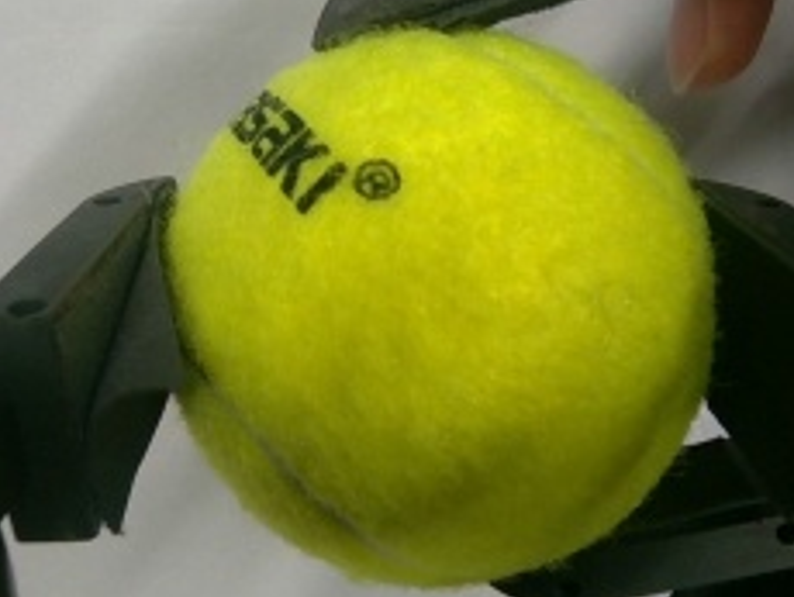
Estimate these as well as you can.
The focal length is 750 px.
Side to side, the width of the tennis ball is about 4.8 centimeters.
